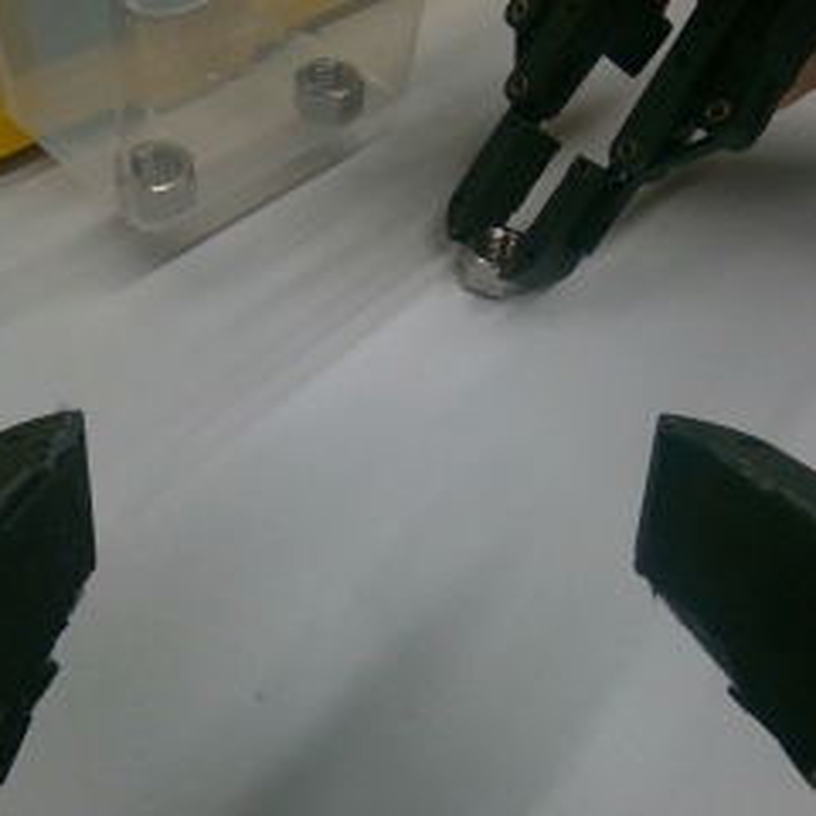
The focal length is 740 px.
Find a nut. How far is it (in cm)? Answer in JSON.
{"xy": [331, 86], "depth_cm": 24.7}
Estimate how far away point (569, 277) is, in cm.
24.8
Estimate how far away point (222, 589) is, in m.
0.18
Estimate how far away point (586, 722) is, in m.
0.16
